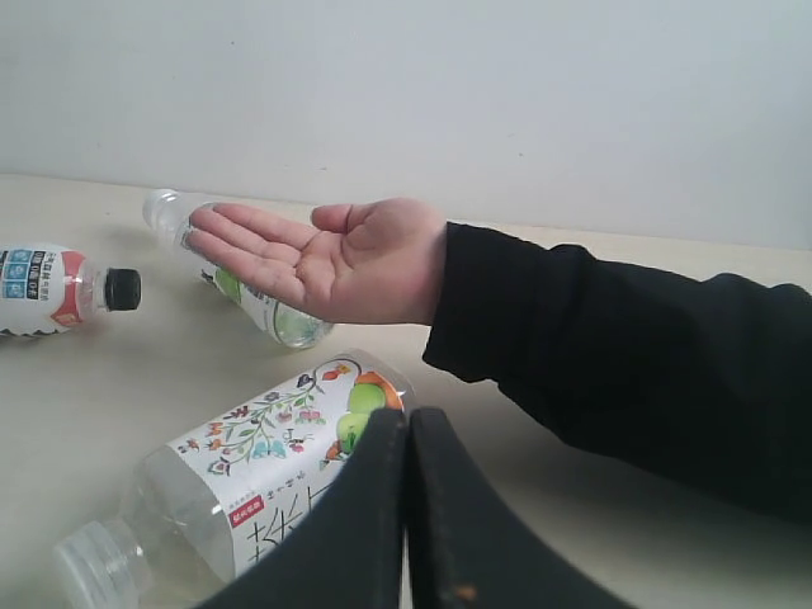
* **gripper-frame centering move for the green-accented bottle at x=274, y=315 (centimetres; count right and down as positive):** [-8.3, 9.6]
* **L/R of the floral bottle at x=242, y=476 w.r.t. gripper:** left
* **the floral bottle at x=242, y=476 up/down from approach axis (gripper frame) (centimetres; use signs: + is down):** 8.9
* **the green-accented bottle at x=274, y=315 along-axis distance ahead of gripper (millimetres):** 282
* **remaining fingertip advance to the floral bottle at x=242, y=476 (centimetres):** 10.7
